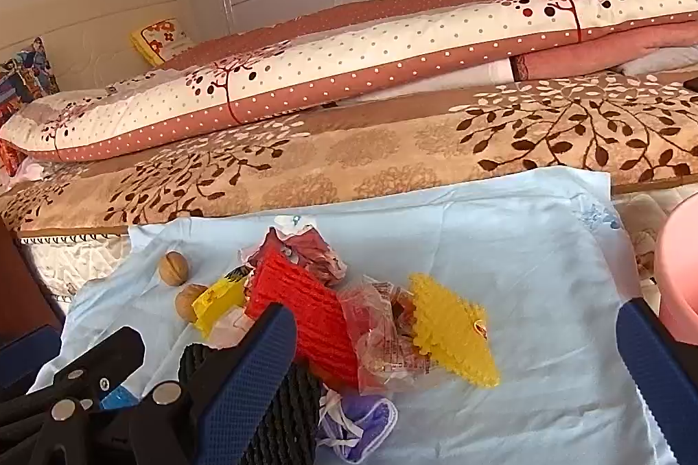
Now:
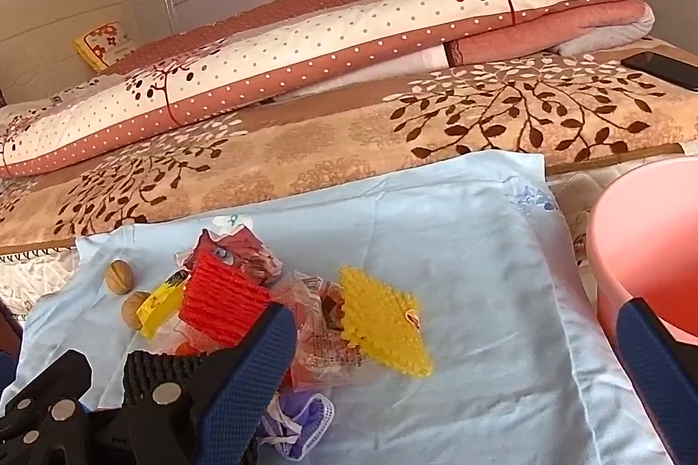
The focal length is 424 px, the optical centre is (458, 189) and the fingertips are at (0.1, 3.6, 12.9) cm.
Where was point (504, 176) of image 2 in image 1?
[572, 193]
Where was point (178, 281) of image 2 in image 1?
[238, 277]
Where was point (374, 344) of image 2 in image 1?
[446, 352]
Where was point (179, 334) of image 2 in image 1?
[240, 330]
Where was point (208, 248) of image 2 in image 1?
[276, 246]
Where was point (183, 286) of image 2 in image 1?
[245, 282]
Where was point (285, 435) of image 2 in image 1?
[345, 437]
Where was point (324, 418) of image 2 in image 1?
[388, 423]
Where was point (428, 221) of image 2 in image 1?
[496, 234]
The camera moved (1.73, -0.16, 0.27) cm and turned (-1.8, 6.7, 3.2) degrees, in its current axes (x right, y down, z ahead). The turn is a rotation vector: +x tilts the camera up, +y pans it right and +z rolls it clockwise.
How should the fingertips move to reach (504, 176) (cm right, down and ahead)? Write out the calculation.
In image 1: (572, 193)
Lens distortion: too large to triangulate
Depth ~ 39.1 cm
Right of the camera = (x - centre x) * depth / focal length = (504 - 458) * 39.1 / 424 = 4.2 cm
Down from the camera = (y - centre y) * depth / focal length = (176 - 189) * 39.1 / 424 = -1.2 cm
From the fingertips = (right, down, depth) - fingertips = (4.2, -1.2, 39.1) - (0.1, 3.6, 12.9) = (4.1, -4.8, 26.2) cm
Is that point where the fingertips would close? no
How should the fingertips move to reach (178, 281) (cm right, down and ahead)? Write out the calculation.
In image 1: (238, 277)
Lens distortion: too large to triangulate
Depth ~ 27.4 cm
Right of the camera ~ -21.9 cm
Down from the camera ~ 7.3 cm
From the fingertips = (right, down, depth) - fingertips = (-21.9, 7.3, 27.4) - (0.1, 3.6, 12.9) = (-22.0, 3.7, 14.5) cm
Is that point where the fingertips would close? no
